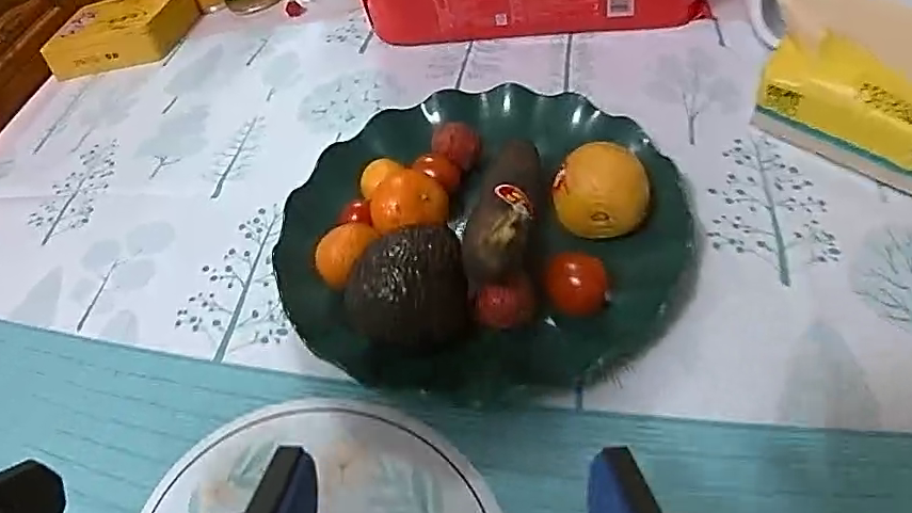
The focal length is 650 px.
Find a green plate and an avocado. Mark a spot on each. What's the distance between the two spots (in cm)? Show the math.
Green plate: at (553, 354), depth ≈ 32.6 cm
Avocado: at (404, 295), depth ≈ 31.1 cm
Gap across the image ≈ 7.9 cm
Depth gap = 32.6 − 31.1 = 1.5 cm
Straight-line distance = √(gap across the image² + depth gap²) = √(7.9² + 1.5²) = 8.0 cm
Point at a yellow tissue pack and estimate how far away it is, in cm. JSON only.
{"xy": [854, 89], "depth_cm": 35.1}
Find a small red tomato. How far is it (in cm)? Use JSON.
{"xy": [576, 282], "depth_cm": 32.5}
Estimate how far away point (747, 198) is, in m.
0.38
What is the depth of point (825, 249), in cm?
34.9
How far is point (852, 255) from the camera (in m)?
0.34
